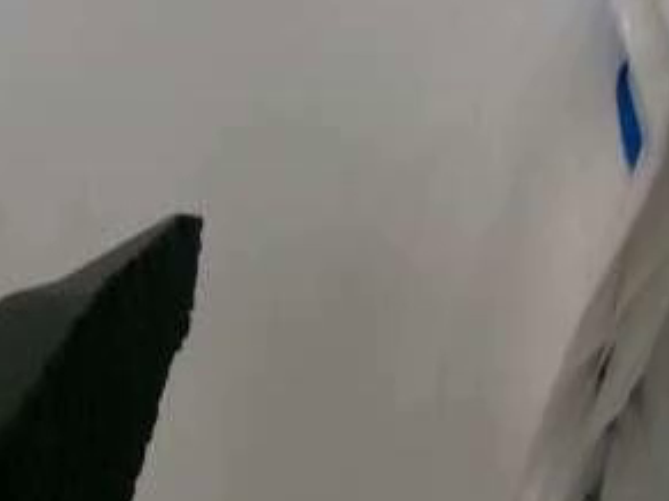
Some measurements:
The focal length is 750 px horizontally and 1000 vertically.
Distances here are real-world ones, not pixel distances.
**The spot at column 95, row 118 and the spot at column 302, row 499: distance?**
8.0 inches.

**Quick one: depth of the spot at column 532, row 394?**
17.5 inches.

**How far into the scene is the spot at column 302, row 499, counting from the camera?**
18.0 inches.

**How much distance lies between the spot at column 536, row 270 and the spot at column 290, row 345, point to point?**
5.8 inches.

**Estimate how far from the lens the spot at column 290, row 345 is.**
17.1 inches.

